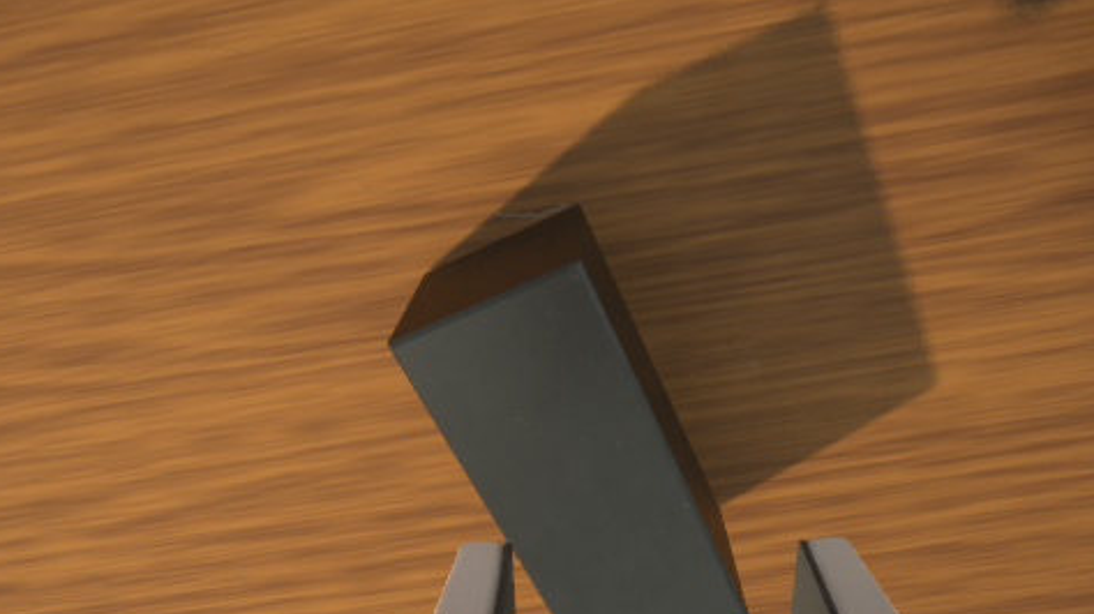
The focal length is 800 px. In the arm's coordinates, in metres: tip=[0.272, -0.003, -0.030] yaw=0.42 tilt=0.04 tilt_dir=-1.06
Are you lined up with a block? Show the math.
Block: at (571, 439)
Spot straight below the gripper: (635, 439)
Offset right in the picture ≈ -0.013 m
Offset up in the picture ≈ 0.000 m
Picture right, in the arm's axes = (cos(yaw), sin(yaw)) = (cos(0.42), sin(0.42)) = (0.913, 0.408)
Picture up, in the arm's axes = (-sin(yaw), cos(yaw)) = (-0.408, 0.913)
Move = offset right × picture right + offset up × picture up = -0.013 × (0.913, 0.408) + 0.000 × (-0.408, 0.913) = (-0.012, -0.005) m
Target = tip + move = (0.272, -0.003) + (-0.012, -0.005) = (0.260, -0.008) m
Distance to move = √((-0.012)² + (-0.005)²) = 0.013 m
Lined up (within 0.02 m)? 0.013 < 0.02, so yes
